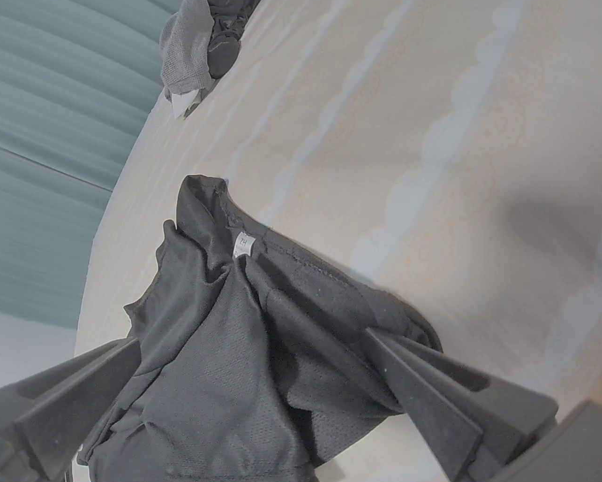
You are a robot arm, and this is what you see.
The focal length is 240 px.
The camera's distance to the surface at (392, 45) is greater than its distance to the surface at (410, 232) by 25 mm.
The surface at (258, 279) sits 129 mm from the camera.
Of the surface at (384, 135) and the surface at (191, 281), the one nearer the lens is the surface at (384, 135).
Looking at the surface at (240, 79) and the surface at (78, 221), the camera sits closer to the surface at (240, 79).
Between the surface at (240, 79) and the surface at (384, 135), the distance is 235 mm.
